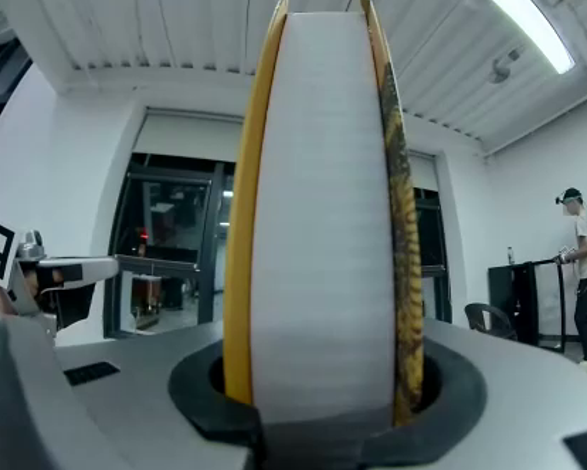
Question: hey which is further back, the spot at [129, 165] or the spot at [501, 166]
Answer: The spot at [501, 166].

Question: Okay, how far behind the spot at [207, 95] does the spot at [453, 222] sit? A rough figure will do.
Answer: Approx. 37 centimetres.

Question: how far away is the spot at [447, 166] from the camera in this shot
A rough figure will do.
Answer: Approx. 222 centimetres.

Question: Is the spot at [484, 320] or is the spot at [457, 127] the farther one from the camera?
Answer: The spot at [457, 127].

